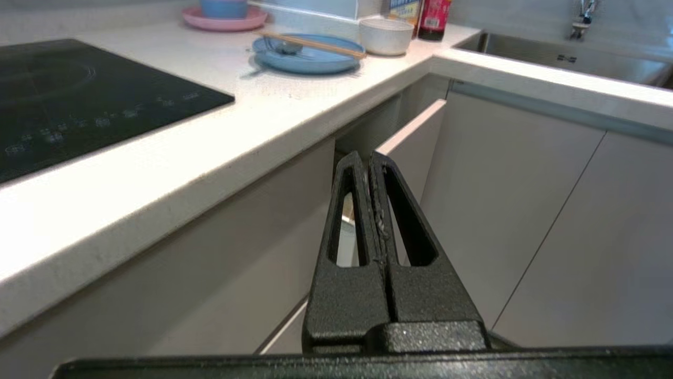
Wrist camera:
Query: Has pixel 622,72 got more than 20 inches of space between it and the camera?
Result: yes
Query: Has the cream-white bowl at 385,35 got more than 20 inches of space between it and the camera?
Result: yes
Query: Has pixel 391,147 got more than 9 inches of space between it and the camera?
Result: yes
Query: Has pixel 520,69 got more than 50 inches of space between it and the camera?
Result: no
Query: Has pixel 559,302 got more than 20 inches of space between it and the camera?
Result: yes
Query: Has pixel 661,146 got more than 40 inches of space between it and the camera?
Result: no
